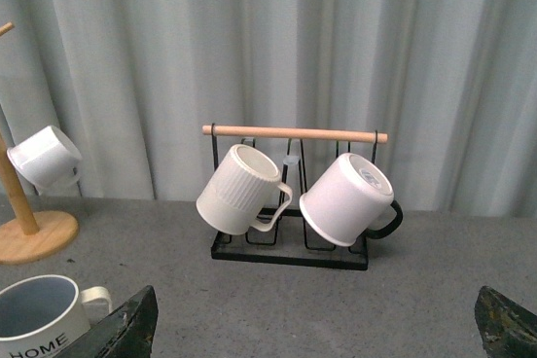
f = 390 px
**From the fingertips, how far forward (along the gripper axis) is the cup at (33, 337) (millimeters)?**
approximately 149 millimeters

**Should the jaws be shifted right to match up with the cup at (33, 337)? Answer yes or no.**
no

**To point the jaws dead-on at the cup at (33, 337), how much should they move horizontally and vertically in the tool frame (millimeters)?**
left by 214 millimeters and down by 186 millimeters

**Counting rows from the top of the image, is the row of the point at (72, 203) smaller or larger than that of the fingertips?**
smaller

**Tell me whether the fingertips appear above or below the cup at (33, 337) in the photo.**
above

